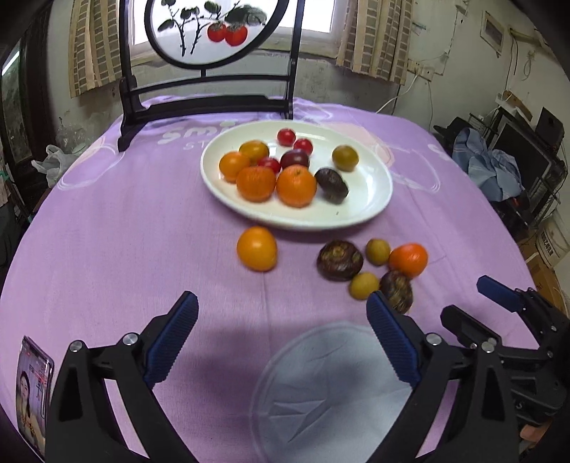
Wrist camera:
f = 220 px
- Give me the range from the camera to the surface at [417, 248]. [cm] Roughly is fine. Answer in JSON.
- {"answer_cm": 19}
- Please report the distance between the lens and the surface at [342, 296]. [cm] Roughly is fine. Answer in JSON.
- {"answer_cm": 19}
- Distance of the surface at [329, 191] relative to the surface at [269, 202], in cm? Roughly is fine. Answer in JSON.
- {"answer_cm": 7}
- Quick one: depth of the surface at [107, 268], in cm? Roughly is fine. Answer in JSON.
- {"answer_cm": 18}
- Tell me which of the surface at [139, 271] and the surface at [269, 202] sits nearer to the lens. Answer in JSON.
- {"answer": "surface at [139, 271]"}
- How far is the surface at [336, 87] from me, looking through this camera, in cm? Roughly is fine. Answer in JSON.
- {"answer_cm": 87}
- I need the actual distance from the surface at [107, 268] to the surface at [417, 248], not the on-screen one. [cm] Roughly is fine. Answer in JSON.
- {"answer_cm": 32}
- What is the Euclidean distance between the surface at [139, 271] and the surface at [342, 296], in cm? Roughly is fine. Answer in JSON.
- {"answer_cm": 20}
